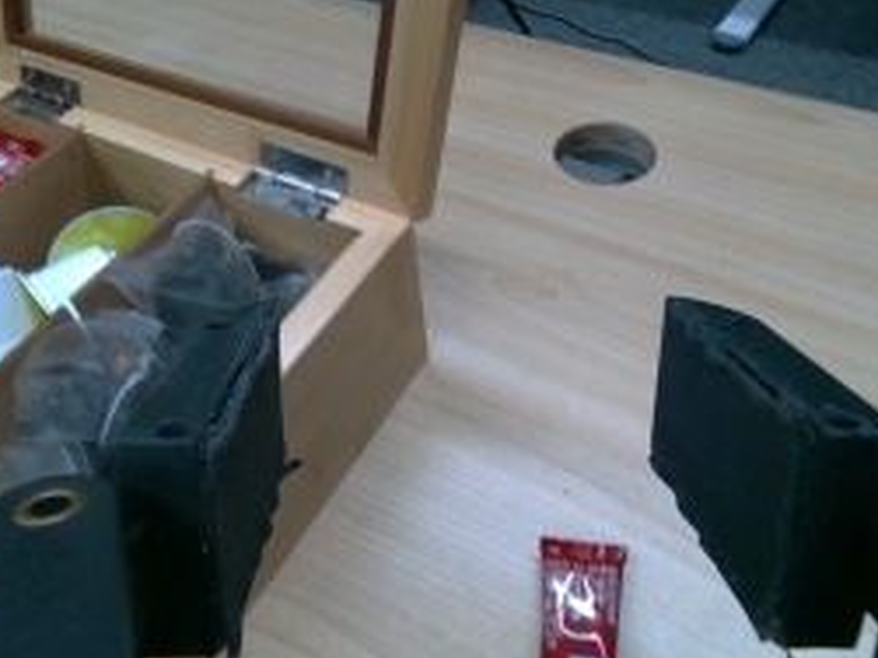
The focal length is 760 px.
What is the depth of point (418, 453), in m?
0.276
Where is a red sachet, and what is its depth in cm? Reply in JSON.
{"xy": [582, 568], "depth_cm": 23.5}
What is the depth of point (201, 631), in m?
0.073
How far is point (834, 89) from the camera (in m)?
1.442
